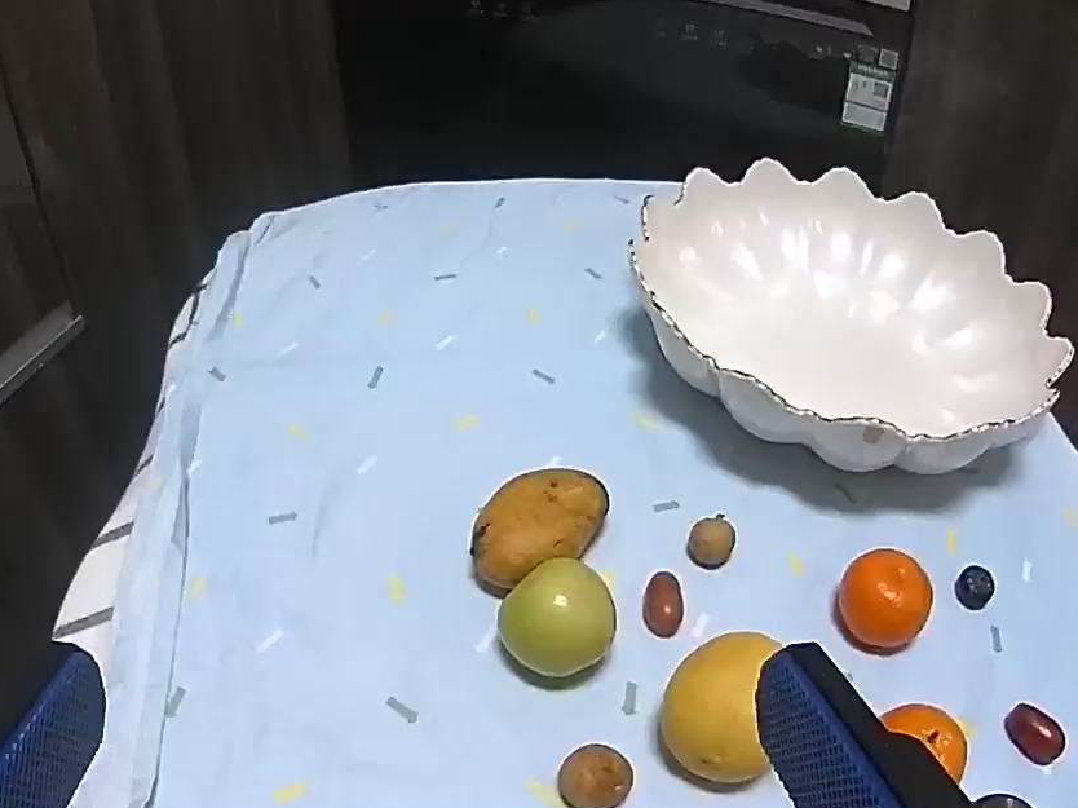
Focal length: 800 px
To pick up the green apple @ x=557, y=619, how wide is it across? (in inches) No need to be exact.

2 inches

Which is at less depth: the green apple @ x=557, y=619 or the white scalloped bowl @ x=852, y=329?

the green apple

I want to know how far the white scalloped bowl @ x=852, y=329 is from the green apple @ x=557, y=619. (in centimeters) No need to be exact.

32 centimeters

